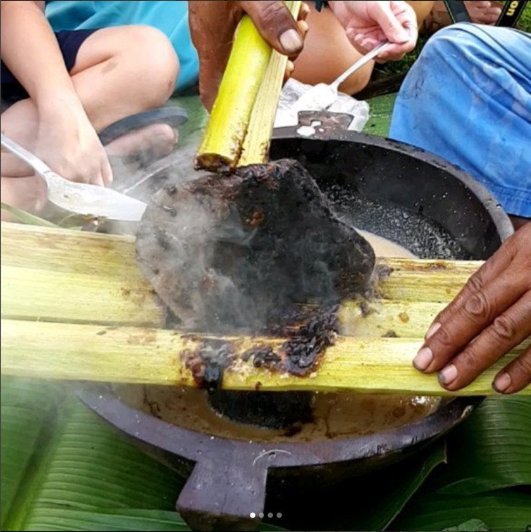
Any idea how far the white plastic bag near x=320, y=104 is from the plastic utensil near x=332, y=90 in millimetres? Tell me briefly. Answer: Somewhere around 51 millimetres.
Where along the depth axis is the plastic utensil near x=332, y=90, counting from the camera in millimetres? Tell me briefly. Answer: Roughly 977 millimetres.
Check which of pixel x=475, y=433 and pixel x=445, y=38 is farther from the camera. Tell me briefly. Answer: Pixel x=445, y=38, by depth.
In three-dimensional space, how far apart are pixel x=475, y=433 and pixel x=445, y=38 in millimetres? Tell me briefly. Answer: About 451 millimetres apart.
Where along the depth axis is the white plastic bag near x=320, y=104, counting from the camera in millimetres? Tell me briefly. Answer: 1027 millimetres.
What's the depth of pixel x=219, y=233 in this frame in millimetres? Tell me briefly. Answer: About 698 millimetres from the camera.
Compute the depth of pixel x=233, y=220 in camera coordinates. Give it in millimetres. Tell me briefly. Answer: Around 692 millimetres.
